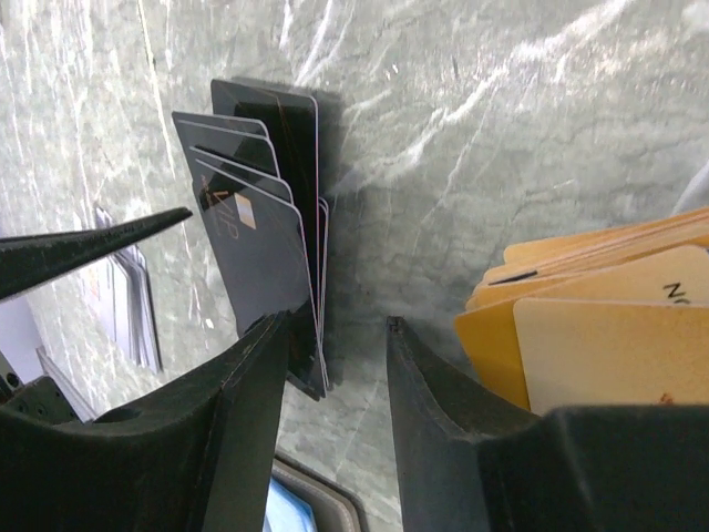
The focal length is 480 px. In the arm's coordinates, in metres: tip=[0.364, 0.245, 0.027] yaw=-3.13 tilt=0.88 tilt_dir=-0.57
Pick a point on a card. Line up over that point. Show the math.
Card: pixel (613, 354)
Spot straight below the gripper: (368, 306)
Gap right in the picture ≈ 0.077 m
Gap up in the picture ≈ 0.027 m, after correcting for the viewing angle (in raw pixels, the point is below the landing spot)
Picture right, in the arm's axes = (cos(yaw), sin(yaw)) = (cos(-3.13), sin(-3.13)) = (-1.000, -0.012)
Picture up, in the arm's axes = (-sin(yaw), cos(yaw)) = (0.012, -1.000)
Move = gap right · picture right + gap up · picture up = 0.077 · (-1.000, -0.012) + 0.027 · (0.012, -1.000) = (-0.077, -0.028) m
Goal = tip + move = (0.364, 0.245) + (-0.077, -0.028) = (0.287, 0.217) m
Distance to move = √((-0.077)² + (-0.028)²) = 0.082 m
Already lined up (within 0.02 m)? 0.082 ≥ 0.02, so no
